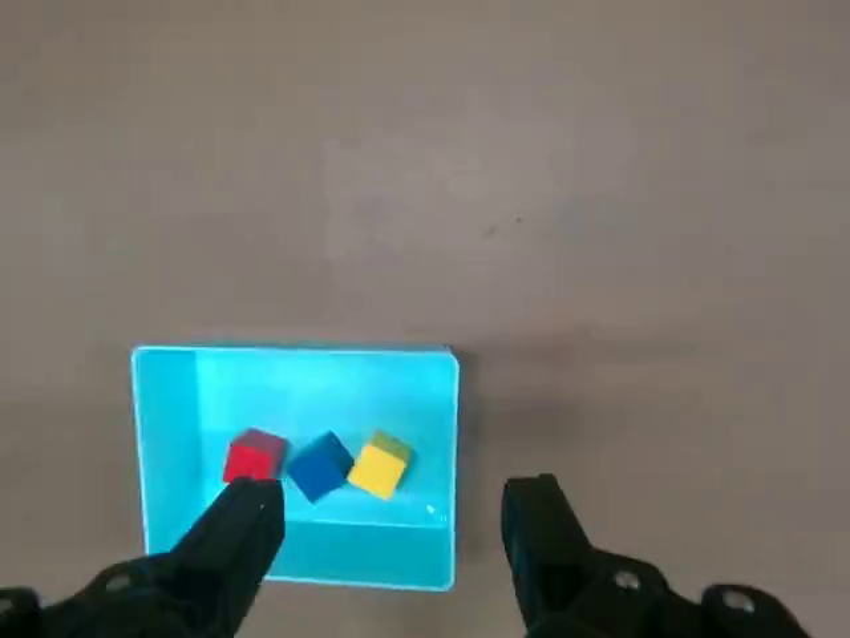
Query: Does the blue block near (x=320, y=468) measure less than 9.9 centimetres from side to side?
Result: Yes
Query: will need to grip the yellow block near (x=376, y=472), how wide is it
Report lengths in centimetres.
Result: 4.9 centimetres
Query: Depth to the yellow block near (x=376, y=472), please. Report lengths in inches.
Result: 21.3 inches
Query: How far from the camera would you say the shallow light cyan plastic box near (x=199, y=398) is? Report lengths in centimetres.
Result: 60.2 centimetres
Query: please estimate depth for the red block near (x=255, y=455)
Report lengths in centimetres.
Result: 55.4 centimetres
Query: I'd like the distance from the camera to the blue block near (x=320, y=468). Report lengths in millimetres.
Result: 549 millimetres
